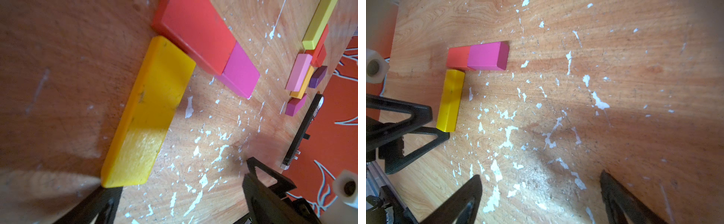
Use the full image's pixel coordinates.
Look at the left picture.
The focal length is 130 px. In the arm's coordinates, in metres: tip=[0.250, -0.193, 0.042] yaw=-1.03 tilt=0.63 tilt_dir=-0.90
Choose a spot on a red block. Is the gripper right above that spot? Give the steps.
Red block: at (195, 34)
Spot straight below the gripper: (164, 158)
Error right in the image ≈ 0.018 m
Error up in the image ≈ 0.093 m
Image right, in the arm's axes = (cos(yaw), sin(yaw)) = (cos(-1.03), sin(-1.03)) = (0.515, -0.857)
Image up, in the arm's axes = (-sin(yaw), cos(yaw)) = (0.857, 0.515)
Move = error right · image right + error up · image up = 0.018 · (0.515, -0.857) + 0.093 · (0.857, 0.515) = (0.089, 0.032) m
Target = tip + move = (0.250, -0.193) + (0.089, 0.032) = (0.339, -0.161) m
Distance to move = √(0.089² + 0.032²) = 0.095 m
Lined up (within 0.02 m)? 0.095 ≥ 0.02, so no
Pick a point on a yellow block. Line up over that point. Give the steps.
Yellow block: at (148, 114)
Spot straight below the gripper: (164, 158)
Error right in the image ≈ -0.015 m
Error up in the image ≈ 0.050 m
Image right, in the arm's axes = (cos(yaw), sin(yaw)) = (cos(-1.03), sin(-1.03)) = (0.515, -0.857)
Image up, in the arm's axes = (-sin(yaw), cos(yaw)) = (0.857, 0.515)
Move = error right · image right + error up · image up = -0.015 · (0.515, -0.857) + 0.050 · (0.857, 0.515) = (0.035, 0.039) m
Target = tip + move = (0.250, -0.193) + (0.035, 0.039) = (0.285, -0.154) m
Distance to move = √(0.035² + 0.039²) = 0.052 m
Lined up to begin with (within 0.02 m)? 0.052 ≥ 0.02, so no
